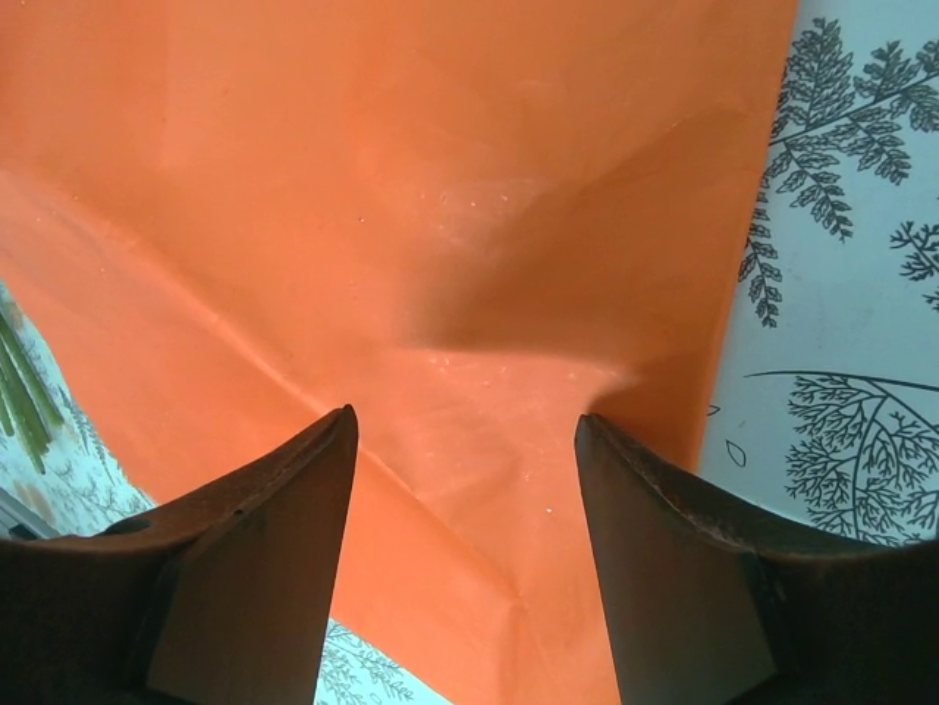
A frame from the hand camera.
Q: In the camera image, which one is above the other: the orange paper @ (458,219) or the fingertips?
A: the orange paper @ (458,219)
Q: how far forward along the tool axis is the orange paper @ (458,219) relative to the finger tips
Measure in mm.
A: 33
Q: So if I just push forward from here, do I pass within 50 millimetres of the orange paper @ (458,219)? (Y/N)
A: Y
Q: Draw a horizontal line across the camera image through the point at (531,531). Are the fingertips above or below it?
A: above
